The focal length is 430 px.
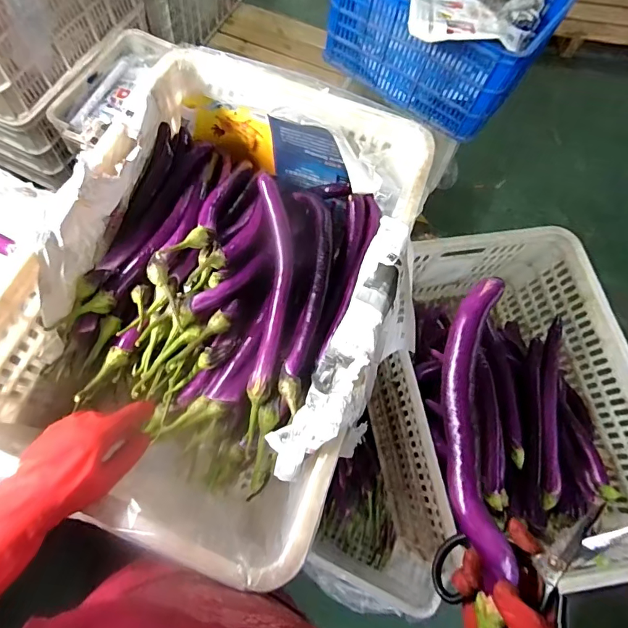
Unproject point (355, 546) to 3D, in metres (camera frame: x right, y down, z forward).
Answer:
(0.107, 0.637, 1.232)

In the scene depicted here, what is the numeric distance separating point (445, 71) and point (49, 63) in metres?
1.114

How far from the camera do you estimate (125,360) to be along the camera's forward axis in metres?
0.575

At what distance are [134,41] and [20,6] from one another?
364mm

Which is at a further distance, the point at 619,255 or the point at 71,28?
the point at 619,255

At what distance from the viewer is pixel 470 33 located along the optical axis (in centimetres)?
114.5

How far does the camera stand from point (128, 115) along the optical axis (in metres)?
0.565

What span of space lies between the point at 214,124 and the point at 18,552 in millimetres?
647

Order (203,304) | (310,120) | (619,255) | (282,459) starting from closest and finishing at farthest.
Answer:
(282,459) → (203,304) → (310,120) → (619,255)

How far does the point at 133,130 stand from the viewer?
56.2 centimetres

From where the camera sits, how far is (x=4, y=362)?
505 millimetres

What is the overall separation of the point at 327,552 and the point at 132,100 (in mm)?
1060

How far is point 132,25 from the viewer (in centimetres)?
128.1

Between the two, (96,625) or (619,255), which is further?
(619,255)

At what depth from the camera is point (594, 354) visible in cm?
91.4

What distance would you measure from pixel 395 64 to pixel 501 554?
4.499ft

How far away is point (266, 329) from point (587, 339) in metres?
0.711

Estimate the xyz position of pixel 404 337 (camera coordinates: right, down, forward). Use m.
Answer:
(0.129, 0.033, 0.651)

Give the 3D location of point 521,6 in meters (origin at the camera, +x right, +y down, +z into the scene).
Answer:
(0.625, -0.942, 1.355)

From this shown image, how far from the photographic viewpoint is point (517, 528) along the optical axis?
1.333 feet

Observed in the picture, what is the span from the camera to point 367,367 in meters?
0.480

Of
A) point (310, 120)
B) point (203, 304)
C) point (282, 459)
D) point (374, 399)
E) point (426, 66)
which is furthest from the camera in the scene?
point (426, 66)

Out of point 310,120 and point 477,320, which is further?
point 310,120
